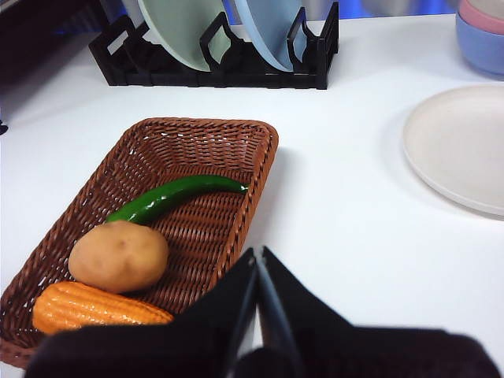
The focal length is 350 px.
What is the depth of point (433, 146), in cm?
43.0
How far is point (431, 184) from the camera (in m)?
0.377
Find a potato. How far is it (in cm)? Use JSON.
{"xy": [121, 256], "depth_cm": 31.3}
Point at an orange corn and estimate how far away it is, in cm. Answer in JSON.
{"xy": [68, 305], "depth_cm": 30.2}
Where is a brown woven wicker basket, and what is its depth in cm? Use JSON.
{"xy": [161, 150], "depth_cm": 47.1}
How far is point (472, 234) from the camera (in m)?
0.348
